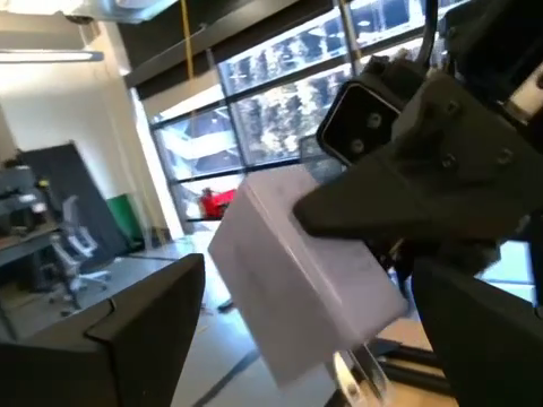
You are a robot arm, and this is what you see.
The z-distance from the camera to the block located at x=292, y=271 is 99 millimetres.
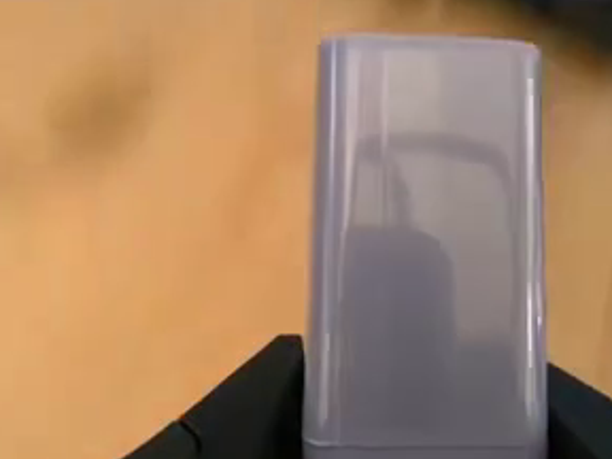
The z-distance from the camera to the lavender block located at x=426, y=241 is 79 millimetres.
